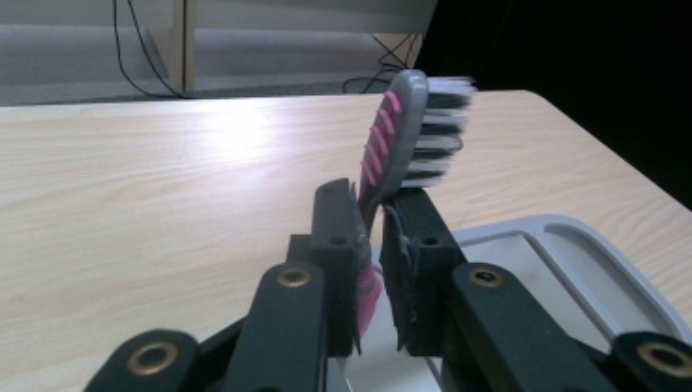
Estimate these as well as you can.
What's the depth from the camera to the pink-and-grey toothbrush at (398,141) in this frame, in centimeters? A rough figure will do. 9
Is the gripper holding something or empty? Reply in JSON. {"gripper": "holding something"}
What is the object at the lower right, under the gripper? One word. Tray
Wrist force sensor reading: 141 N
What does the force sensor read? The wrist force sensor reads 141 N.
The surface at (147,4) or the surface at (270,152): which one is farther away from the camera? surface at (147,4)
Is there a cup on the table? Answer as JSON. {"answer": "no"}
